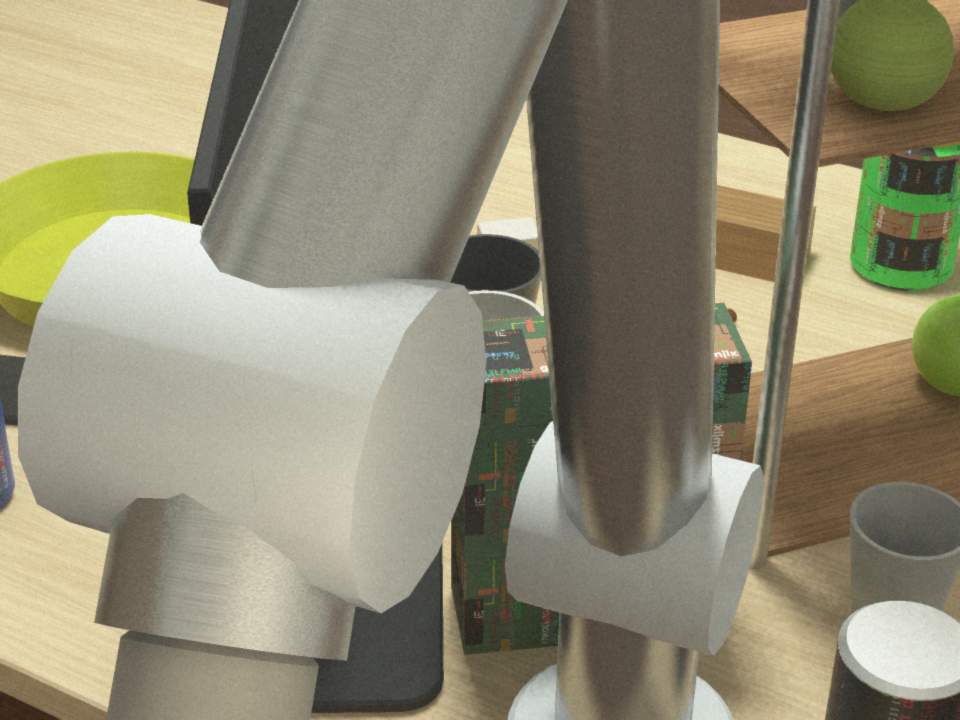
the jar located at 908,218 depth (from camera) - 1393 millimeters
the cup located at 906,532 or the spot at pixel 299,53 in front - The spot at pixel 299,53
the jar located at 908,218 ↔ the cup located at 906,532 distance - 359 millimeters
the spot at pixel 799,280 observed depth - 1037 millimeters
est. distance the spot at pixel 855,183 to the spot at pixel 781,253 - 580 millimeters
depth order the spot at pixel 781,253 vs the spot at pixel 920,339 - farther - The spot at pixel 920,339
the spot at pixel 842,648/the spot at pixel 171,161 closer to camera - The spot at pixel 842,648
